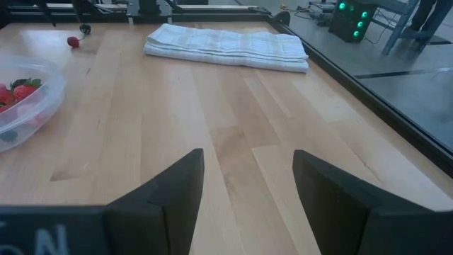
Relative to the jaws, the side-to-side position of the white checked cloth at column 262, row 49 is 7.1 centimetres right.
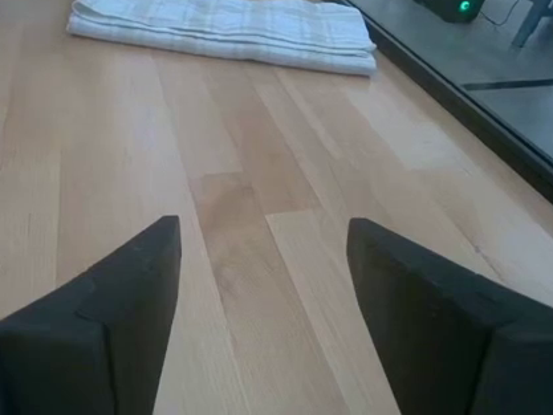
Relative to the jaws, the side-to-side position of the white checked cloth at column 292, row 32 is 7.7 centimetres right.
